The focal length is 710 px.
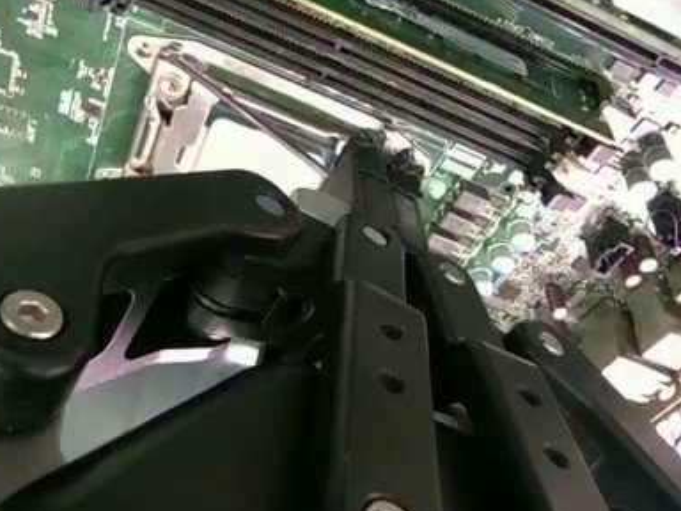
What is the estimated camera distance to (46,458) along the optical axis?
0.071 meters

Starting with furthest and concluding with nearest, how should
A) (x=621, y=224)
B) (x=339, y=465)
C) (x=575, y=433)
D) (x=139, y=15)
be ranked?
1. (x=621, y=224)
2. (x=139, y=15)
3. (x=575, y=433)
4. (x=339, y=465)

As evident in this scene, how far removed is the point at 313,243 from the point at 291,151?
11.1cm

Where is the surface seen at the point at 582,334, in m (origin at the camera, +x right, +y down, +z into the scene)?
(0.091, 0.030, 0.271)

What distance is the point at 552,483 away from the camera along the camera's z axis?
0.079m

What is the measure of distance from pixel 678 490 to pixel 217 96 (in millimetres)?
165

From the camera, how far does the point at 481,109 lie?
212 millimetres

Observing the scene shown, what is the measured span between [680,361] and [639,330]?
0.016 metres

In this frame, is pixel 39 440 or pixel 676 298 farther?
pixel 676 298

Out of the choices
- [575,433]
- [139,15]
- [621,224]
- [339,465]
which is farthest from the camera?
[621,224]

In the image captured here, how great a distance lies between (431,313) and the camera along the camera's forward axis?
114mm

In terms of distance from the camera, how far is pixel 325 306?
0.329 feet

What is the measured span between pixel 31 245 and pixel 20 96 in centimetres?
17.3

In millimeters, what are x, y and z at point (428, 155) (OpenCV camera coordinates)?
(28, -33, 230)

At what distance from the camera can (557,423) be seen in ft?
0.297

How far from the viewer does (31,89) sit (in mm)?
226

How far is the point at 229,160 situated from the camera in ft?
0.750

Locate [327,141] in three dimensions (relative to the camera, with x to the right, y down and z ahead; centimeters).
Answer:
(-0.4, -3.6, 22.3)

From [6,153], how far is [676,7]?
0.216 metres

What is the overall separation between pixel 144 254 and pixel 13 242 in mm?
17

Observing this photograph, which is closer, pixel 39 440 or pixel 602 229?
pixel 39 440

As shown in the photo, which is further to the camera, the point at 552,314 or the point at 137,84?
the point at 552,314

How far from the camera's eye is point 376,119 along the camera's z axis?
0.725 feet
